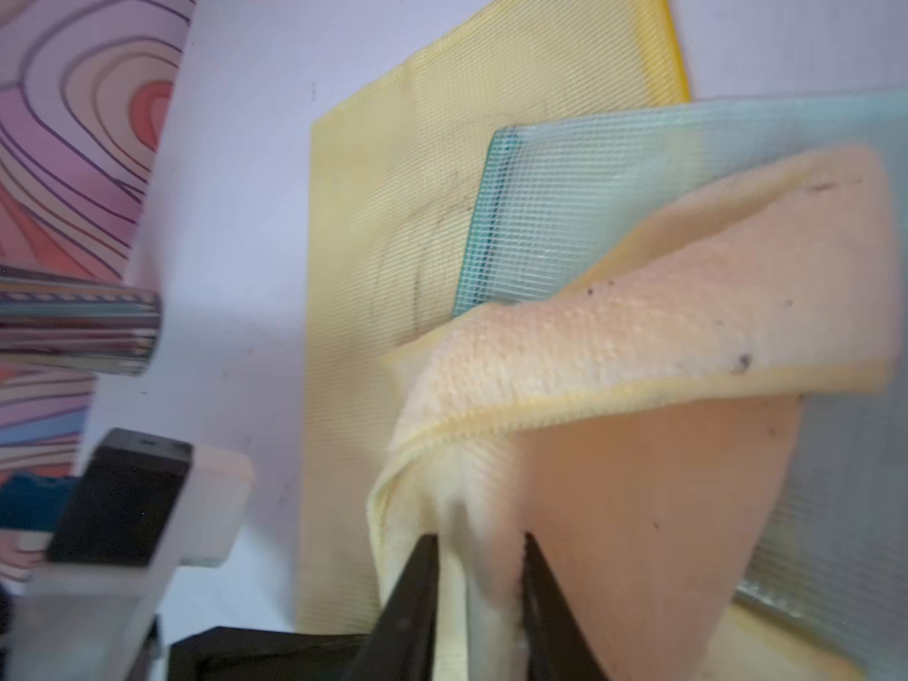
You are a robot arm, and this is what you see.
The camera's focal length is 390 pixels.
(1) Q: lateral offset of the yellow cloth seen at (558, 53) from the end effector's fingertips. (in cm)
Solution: It's 3.1 centimeters to the right.
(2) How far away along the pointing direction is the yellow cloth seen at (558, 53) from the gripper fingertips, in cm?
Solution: That'd be 16.8 centimeters.
